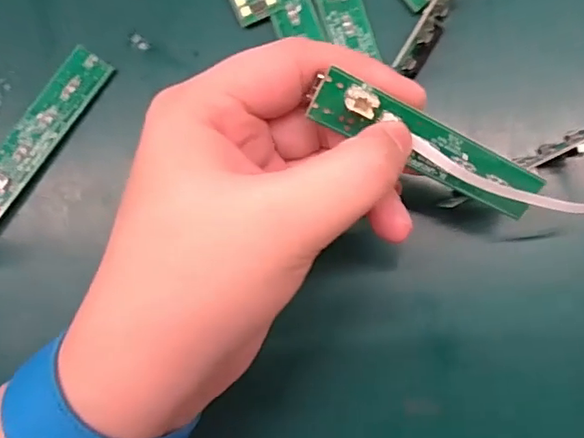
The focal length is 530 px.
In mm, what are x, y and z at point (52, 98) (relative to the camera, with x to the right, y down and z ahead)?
(-91, -47, 229)

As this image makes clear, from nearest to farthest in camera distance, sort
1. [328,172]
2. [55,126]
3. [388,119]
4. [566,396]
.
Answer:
1. [328,172]
2. [388,119]
3. [566,396]
4. [55,126]

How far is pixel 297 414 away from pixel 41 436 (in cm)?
8.6

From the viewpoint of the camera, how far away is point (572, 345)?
0.196 metres

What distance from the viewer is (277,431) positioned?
199 millimetres

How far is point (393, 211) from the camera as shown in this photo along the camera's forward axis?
0.541 feet

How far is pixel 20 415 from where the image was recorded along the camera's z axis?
148 millimetres

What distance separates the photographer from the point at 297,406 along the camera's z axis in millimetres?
199

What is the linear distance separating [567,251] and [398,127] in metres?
0.102

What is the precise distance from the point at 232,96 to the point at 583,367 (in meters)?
0.165

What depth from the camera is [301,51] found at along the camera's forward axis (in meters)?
0.158

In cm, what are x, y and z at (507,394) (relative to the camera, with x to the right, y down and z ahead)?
(8.5, 6.9, 19.6)

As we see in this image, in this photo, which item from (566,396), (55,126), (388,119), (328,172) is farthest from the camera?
(55,126)

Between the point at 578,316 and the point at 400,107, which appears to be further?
the point at 578,316

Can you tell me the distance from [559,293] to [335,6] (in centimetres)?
14.8

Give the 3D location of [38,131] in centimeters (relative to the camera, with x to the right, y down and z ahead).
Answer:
(-9.5, -3.3, 22.7)

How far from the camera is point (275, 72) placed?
0.155m

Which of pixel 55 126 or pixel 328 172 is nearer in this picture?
pixel 328 172

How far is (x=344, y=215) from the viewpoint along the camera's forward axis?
14.2 cm

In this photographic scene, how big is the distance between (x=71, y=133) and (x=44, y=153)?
12mm

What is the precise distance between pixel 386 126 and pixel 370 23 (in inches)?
3.03

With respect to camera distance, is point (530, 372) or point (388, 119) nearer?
point (388, 119)

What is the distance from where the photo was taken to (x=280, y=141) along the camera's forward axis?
175 millimetres
